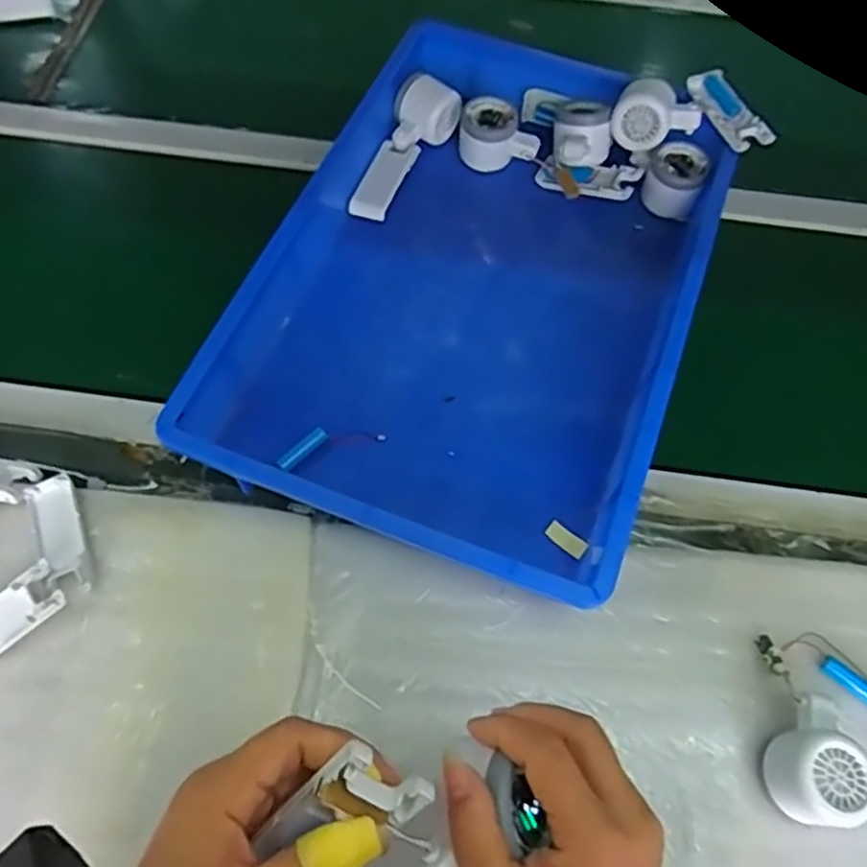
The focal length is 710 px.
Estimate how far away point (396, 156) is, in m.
0.710
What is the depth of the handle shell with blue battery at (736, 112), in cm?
70.6
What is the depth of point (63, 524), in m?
0.567
